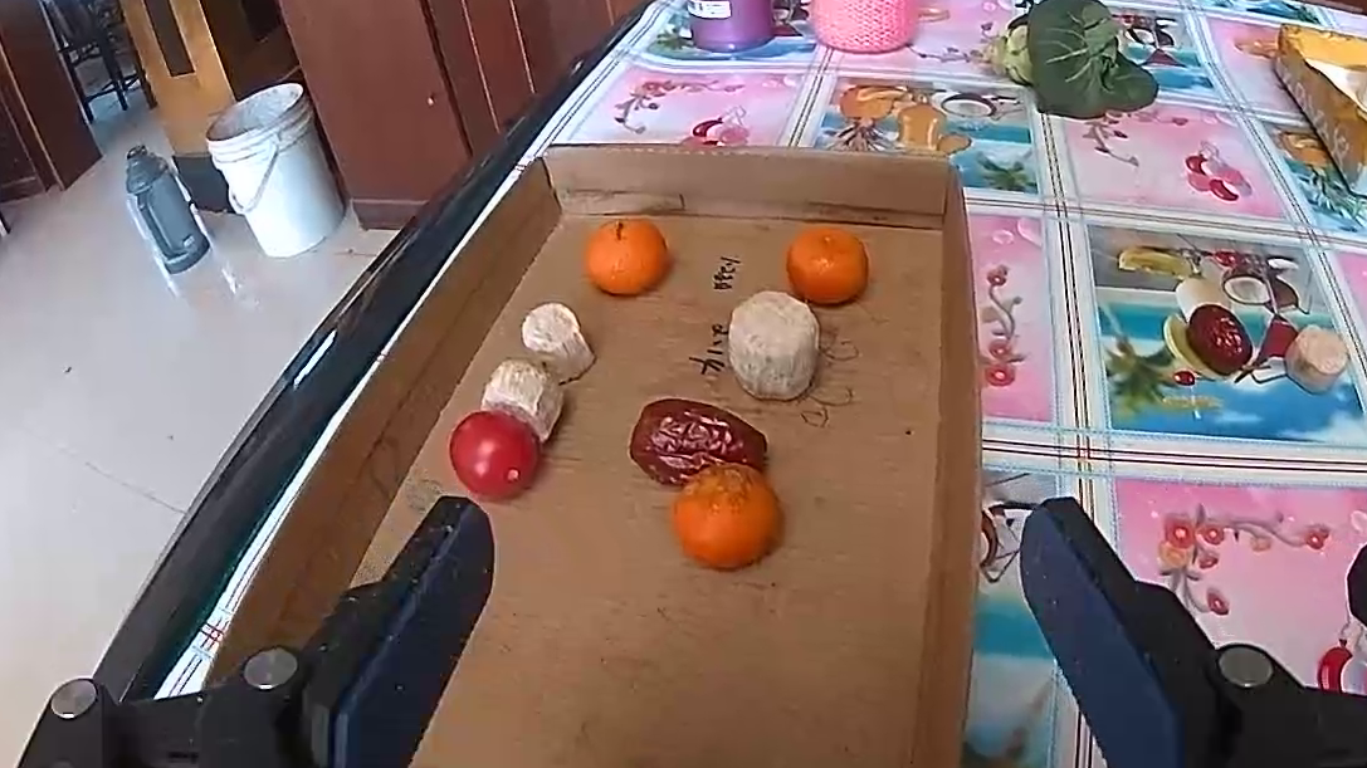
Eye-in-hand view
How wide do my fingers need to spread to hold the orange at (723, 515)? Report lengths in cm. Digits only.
3.2
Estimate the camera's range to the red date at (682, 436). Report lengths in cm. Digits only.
24.5
